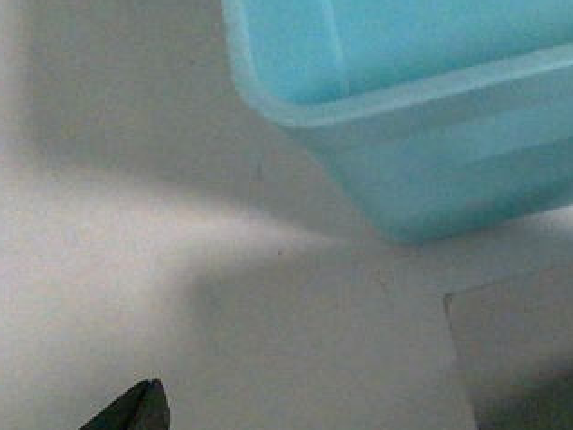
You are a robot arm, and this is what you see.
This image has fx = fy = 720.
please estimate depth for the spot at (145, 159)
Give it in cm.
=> Approx. 24.8cm.
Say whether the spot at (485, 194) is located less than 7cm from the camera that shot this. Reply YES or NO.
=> NO.
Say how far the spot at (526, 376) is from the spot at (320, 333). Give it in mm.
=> Approx. 101mm.
